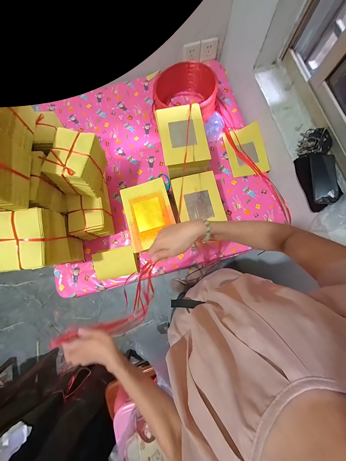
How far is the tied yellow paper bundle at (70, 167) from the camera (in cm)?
55.1
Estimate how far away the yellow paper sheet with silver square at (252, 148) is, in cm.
74.7
